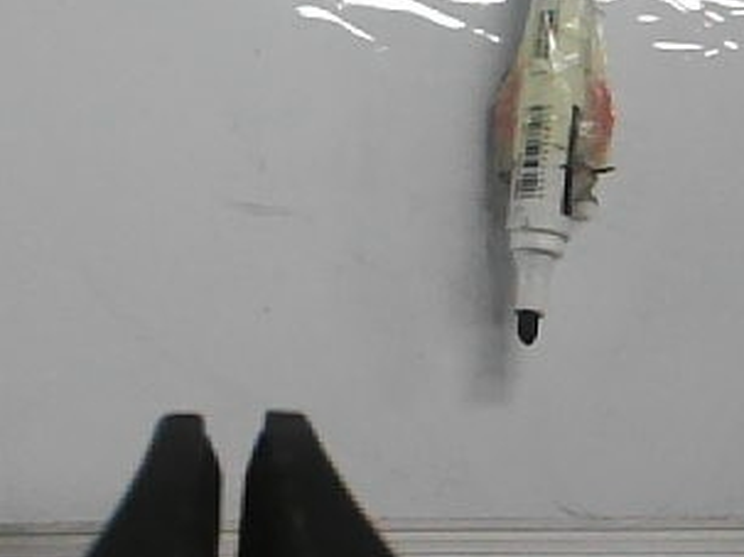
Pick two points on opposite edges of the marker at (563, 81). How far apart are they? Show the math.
Physical size ≈ 2.2 cm
Endpoints: (519, 82), (602, 81)
Size in the image = sqrt((602 - 519)^2 + (82 - 81)^2) = 83 px
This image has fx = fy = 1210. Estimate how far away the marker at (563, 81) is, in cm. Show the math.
Depth = focal length * physical size / size in the image = 1210 * 2.2 / 83 = 32.1 cm
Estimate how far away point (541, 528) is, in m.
0.285
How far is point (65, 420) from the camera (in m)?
0.293
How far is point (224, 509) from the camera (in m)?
0.092
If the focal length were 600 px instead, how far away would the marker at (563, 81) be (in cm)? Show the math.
Depth = focal length * physical size / size in the image = 600 * 2.2 / 83 = 15.9 cm
